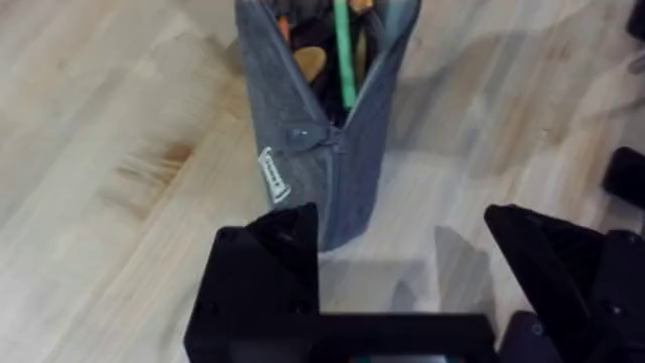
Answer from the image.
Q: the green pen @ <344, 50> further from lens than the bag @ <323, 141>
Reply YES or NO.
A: YES
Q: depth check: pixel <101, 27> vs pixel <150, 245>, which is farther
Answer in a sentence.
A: I'd go with pixel <101, 27>.
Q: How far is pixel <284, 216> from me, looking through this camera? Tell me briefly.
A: Depth: 179 mm.
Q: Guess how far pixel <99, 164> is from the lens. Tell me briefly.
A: Around 303 mm.
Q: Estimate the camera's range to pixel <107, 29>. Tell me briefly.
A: 336 mm from the camera.
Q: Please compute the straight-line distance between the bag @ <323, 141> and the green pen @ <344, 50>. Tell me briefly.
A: 100 mm
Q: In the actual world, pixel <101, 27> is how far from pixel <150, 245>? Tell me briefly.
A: 209 mm
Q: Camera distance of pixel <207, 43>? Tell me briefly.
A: About 337 mm.
